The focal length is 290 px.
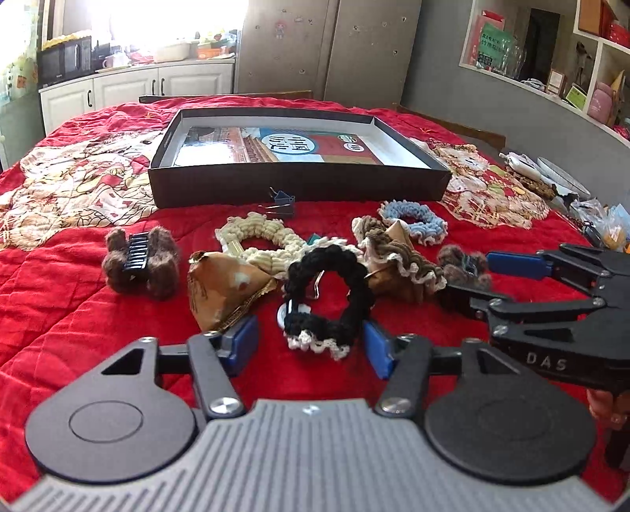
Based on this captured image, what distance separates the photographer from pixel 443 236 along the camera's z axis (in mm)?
250

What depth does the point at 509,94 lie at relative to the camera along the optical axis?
2.819 ft

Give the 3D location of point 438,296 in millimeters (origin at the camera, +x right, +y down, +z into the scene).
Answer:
(89, 32, 189)

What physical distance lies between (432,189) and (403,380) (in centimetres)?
28.4

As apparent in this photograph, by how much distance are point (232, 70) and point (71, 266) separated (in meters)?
1.689

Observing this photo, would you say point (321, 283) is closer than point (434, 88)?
Yes

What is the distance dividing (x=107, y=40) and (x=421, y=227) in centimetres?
222.9

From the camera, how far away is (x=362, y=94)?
139.4 centimetres

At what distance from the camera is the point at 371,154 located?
1.287 ft

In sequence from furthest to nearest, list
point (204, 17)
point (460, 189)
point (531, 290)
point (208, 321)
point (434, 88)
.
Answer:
1. point (204, 17)
2. point (434, 88)
3. point (460, 189)
4. point (531, 290)
5. point (208, 321)

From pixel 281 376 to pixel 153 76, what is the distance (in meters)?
1.846

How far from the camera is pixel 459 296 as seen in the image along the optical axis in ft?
0.568

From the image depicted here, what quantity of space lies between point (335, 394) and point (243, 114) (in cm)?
39.8

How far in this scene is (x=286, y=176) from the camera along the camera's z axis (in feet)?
0.835

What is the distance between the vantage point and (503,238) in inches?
11.02

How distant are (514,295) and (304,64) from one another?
1.405 meters

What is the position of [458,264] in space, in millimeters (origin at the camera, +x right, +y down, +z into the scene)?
(108, 11, 196)

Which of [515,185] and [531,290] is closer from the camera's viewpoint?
[531,290]

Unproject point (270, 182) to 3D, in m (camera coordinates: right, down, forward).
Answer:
(-0.037, -0.060, 0.254)

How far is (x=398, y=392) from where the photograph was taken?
6.6cm

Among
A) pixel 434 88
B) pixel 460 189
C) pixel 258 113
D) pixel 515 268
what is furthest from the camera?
pixel 434 88

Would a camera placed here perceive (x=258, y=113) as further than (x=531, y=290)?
Yes

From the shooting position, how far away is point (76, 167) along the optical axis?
28.4 cm
